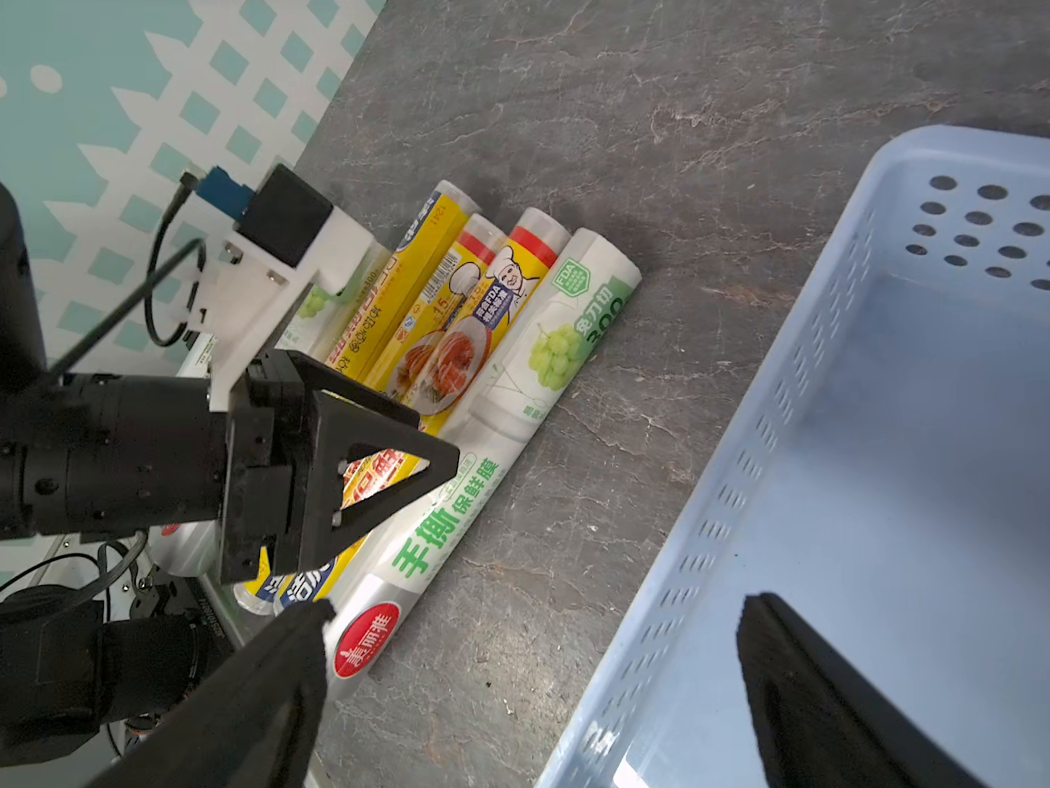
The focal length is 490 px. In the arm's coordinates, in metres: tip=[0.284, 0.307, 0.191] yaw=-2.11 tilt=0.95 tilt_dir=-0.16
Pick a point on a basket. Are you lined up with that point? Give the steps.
Basket: at (965, 480)
Going straight down, the gripper lands at: (662, 611)
Gap right in the picture ≈ 0.118 m
Gap up in the picture ≈ 0.048 m
Picture right, in the arm's axes = (cos(yaw), sin(yaw)) = (cos(-2.11), sin(-2.11)) = (-0.513, -0.858)
Picture up, in the arm's axes = (-sin(yaw), cos(yaw)) = (0.858, -0.513)
Move = gap right × picture right + gap up × picture up = 0.118 × (-0.513, -0.858) + 0.048 × (0.858, -0.513) = (-0.019, -0.126) m
Goal = tip + move = (0.284, 0.307) + (-0.019, -0.126) = (0.265, 0.181) m
Length of the move = √((-0.019)² + (-0.126)²) = 0.127 m
Lined up (within 0.02 m)? 0.127 ≥ 0.02, so no
